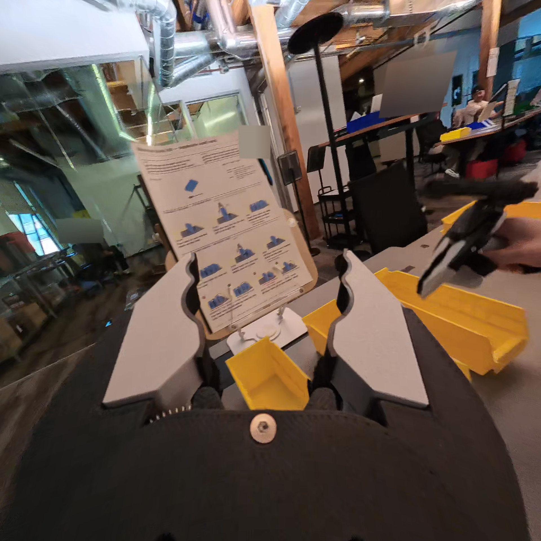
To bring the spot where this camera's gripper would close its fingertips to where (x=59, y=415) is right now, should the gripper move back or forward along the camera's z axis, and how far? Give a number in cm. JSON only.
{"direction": "back", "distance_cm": 9.6}

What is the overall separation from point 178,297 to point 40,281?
5410 millimetres

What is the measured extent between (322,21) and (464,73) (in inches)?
227.39

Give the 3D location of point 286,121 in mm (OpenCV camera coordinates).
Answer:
(198, -1862, 2827)

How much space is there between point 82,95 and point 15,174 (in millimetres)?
2968

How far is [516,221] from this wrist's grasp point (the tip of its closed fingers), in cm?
36.1

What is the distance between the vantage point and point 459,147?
3.661m

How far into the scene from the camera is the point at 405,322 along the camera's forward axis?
3.20 inches

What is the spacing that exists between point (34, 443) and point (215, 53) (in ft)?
13.747

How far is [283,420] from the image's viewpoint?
52 mm

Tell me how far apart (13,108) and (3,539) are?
477.5cm

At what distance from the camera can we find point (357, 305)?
0.089 metres

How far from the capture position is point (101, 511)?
0.040 meters

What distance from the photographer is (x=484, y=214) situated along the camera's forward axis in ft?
1.002

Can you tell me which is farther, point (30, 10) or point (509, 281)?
point (30, 10)

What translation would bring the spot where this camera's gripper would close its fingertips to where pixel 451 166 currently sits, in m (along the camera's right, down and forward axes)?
(3.203, -1.832, 3.862)

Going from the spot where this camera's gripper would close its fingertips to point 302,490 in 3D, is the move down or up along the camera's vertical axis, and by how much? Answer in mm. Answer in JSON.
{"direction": "down", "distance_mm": 55}

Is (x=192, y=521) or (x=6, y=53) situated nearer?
(x=192, y=521)

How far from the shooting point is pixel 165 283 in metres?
0.103

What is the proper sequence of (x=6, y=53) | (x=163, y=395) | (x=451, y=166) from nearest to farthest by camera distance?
(x=163, y=395) → (x=6, y=53) → (x=451, y=166)

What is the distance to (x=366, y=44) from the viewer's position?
4570 mm

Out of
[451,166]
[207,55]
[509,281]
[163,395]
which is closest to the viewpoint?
[163,395]

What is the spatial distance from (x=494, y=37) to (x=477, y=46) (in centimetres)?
80.7

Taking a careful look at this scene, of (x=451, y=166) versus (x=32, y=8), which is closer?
(x=32, y=8)

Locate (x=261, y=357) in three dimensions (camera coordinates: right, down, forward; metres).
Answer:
(-0.021, 0.198, 0.513)

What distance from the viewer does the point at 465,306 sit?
0.472m

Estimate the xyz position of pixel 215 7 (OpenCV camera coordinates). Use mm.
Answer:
(-588, -2788, 2409)
